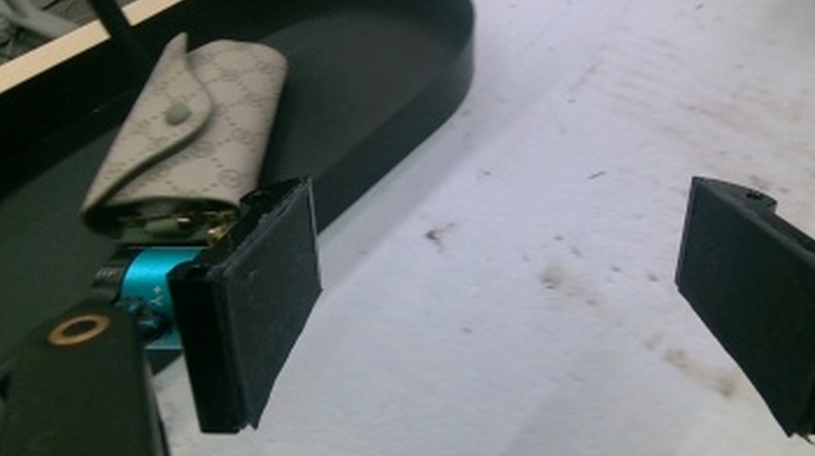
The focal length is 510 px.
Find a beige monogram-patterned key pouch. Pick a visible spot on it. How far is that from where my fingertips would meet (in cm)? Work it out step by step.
Where the fingertips would meet: pixel (500, 231), depth ≈ 11.2 cm
Beige monogram-patterned key pouch: pixel (178, 173), depth ≈ 19.7 cm
Ahead = object depth - fingertip depth = 19.7 - 11.2 = 8.5 cm
Right of the fingertips ≈ -11.8 cm
Down from the fingertips ≈ -1.8 cm
Total distance = √(ahead² + right² + down²) = √(8.5² + (-11.8)² + (-1.8)²) = 14.7 cm
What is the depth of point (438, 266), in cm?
19.8
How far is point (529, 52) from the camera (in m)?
0.292
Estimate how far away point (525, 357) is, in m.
0.173
